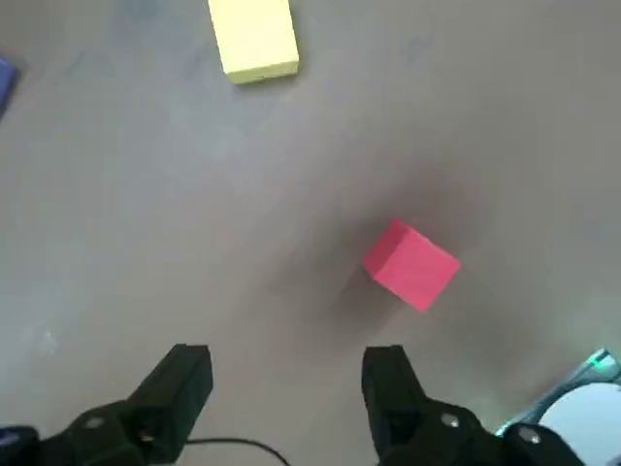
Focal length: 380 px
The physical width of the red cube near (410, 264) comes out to 8 centimetres.
